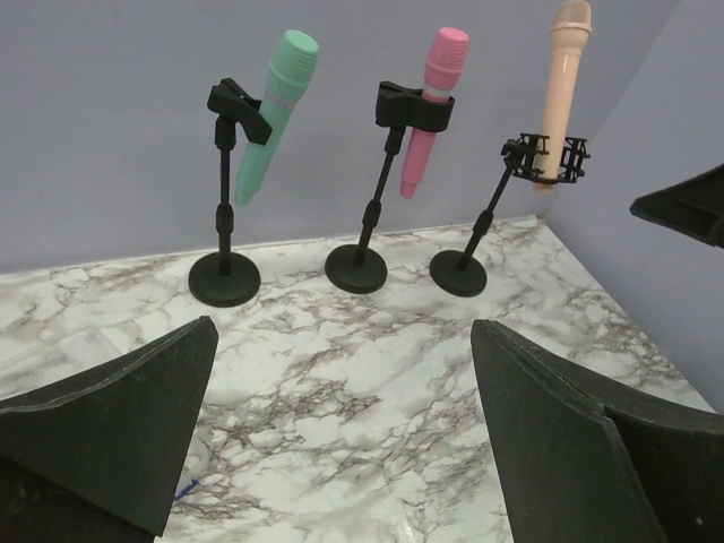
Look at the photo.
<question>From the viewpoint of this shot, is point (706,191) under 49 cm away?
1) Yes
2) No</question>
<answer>1</answer>
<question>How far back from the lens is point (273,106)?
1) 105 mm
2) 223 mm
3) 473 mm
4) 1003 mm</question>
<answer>3</answer>
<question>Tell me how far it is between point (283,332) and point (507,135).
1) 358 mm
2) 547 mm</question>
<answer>2</answer>
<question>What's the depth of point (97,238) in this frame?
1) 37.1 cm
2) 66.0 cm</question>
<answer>2</answer>
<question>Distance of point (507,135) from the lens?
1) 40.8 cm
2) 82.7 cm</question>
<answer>2</answer>
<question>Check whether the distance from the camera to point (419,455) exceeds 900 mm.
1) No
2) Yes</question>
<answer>1</answer>
